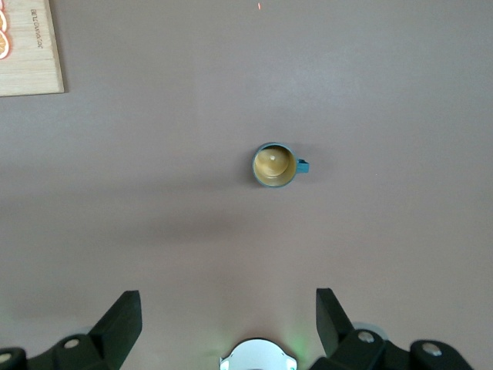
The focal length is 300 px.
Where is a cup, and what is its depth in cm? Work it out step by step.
Location: (276, 165)
Endpoints: (256, 150), (292, 180)
Size in the image = sqrt((292 - 256)**2 + (180 - 150)**2) = 47 px
Actual size ~ 9.6 cm
Depth = focal length * actual size / size in the image = 300 * 9.6 / 47 = 61.3 cm
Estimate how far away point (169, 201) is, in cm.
66.3
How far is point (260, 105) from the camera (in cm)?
61.2
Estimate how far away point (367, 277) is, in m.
0.681
